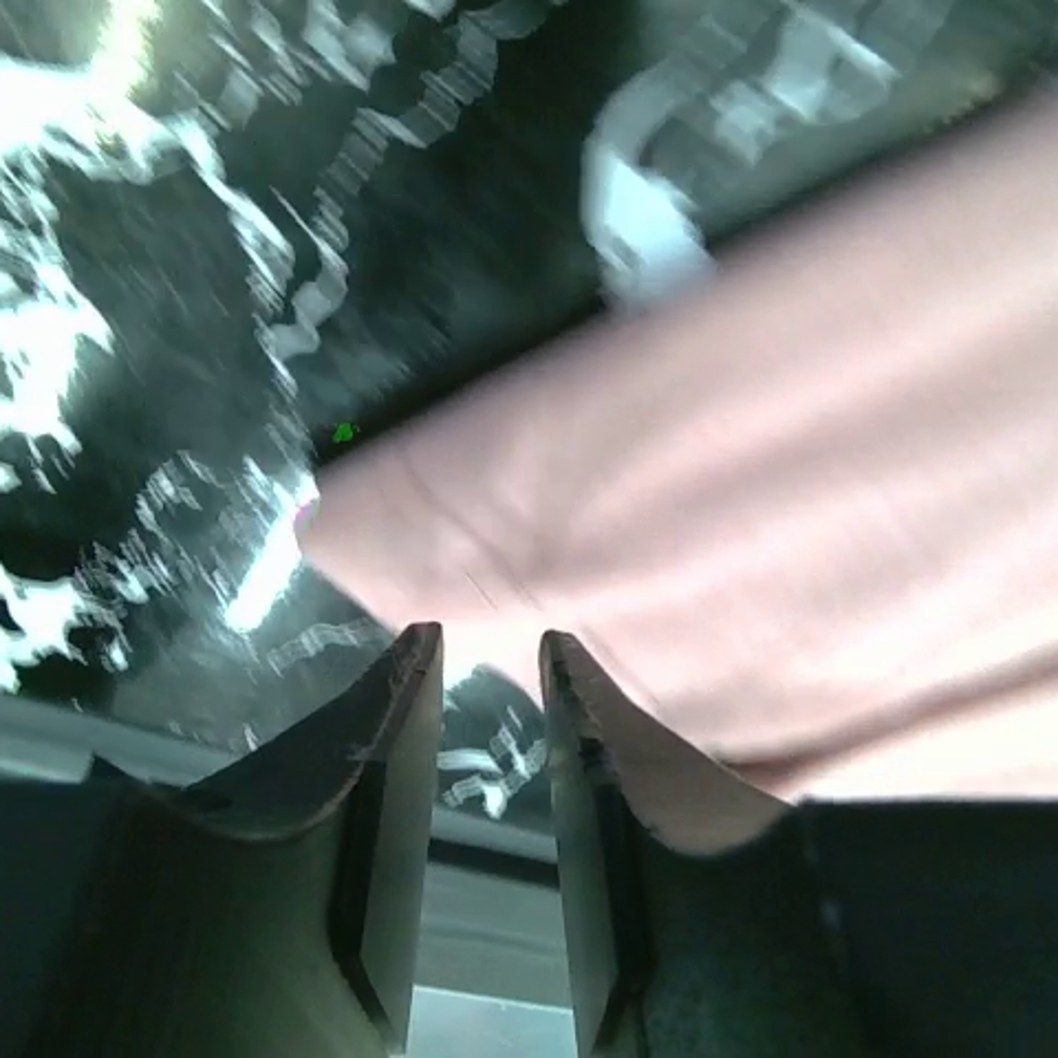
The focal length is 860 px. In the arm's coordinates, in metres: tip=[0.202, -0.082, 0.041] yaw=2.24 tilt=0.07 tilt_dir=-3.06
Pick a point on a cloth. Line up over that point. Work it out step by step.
Cloth: at (858, 505)
Going straight down, the gripper lands at: (487, 526)
Offset right in the image ≈ 0.072 m
Offset up in the image ≈ 0.007 m
Image right, in the arm's axes = (cos(yaw), sin(yaw)) = (cos(2.24), sin(2.24)) = (-0.620, 0.784)
Image up, in the arm's axes = (-sin(yaw), cos(yaw)) = (-0.784, -0.620)
Move = offset right × image right + offset up × image up = 0.072 × (-0.620, 0.784) + 0.007 × (-0.784, -0.620) = (-0.050, 0.052) m
Goal = tip + move = (0.202, -0.082) + (-0.050, 0.052) = (0.152, -0.030) m
Length of the move = √((-0.050)² + 0.052²) = 0.072 m
Lined up to begin with (within 0.02 m)? 0.072 ≥ 0.02, so no
